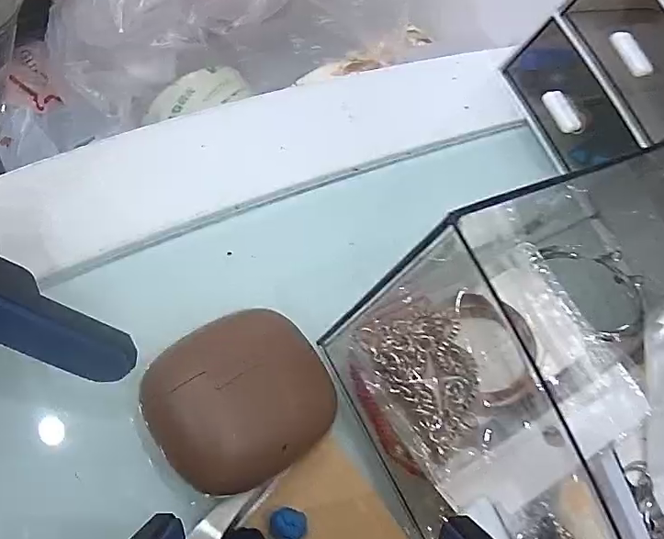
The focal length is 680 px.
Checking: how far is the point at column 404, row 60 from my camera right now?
48.5 cm
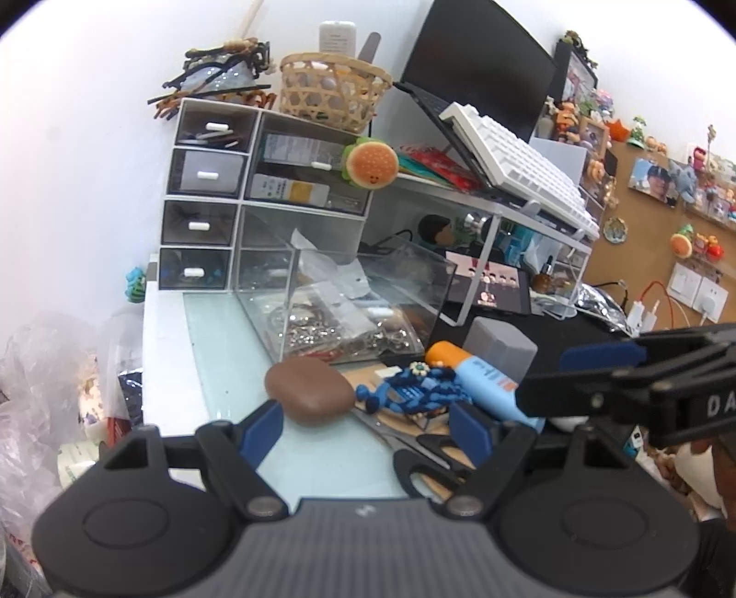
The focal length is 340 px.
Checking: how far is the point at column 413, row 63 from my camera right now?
39.0 cm
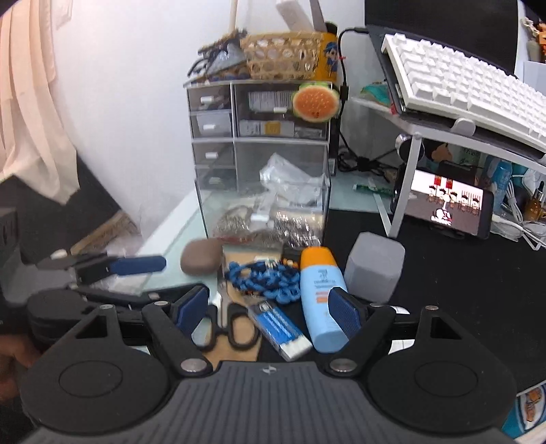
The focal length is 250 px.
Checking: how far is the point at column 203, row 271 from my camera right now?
25.7 cm
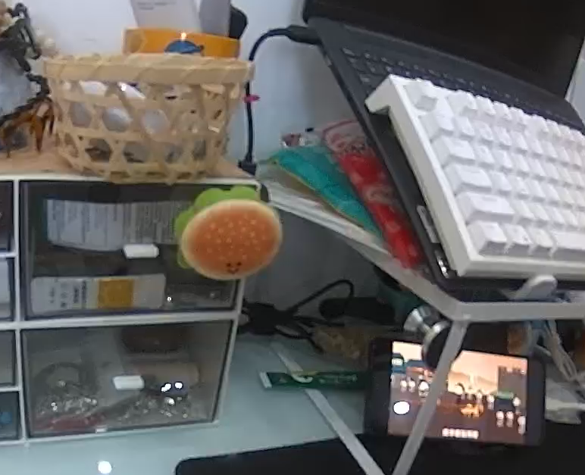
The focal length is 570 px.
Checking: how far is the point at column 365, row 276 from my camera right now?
63.4 cm
